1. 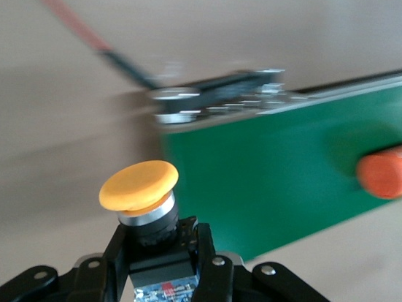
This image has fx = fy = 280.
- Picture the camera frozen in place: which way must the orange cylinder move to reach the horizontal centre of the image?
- left
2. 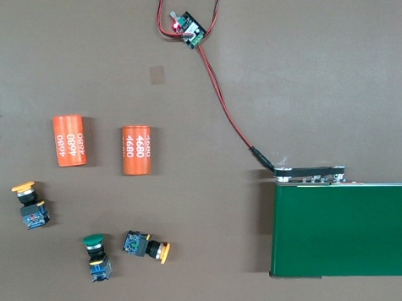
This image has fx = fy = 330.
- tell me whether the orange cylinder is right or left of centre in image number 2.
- left
